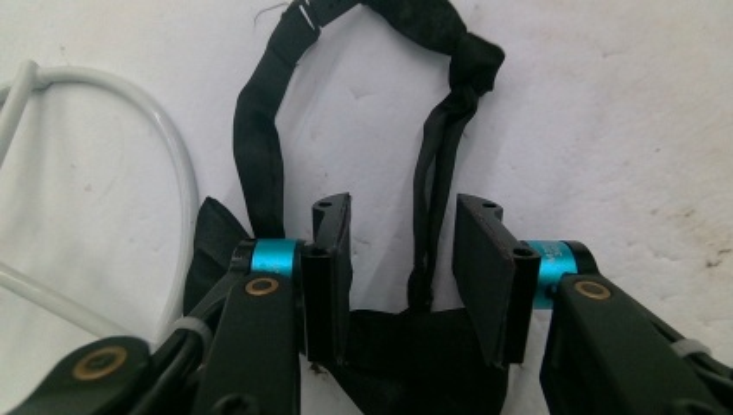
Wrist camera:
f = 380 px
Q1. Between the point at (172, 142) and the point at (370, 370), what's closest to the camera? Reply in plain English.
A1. It looks like the point at (370, 370) is nearer.

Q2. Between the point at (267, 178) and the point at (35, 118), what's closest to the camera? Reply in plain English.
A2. It looks like the point at (267, 178) is nearer.

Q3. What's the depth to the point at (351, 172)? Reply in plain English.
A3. Around 4.9 inches.

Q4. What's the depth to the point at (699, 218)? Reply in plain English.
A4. 4.1 inches.

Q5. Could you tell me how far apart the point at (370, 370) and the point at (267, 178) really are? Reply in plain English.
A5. Looks like 2.5 inches.

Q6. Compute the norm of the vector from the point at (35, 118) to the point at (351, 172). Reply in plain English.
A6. I get 5.3 inches.

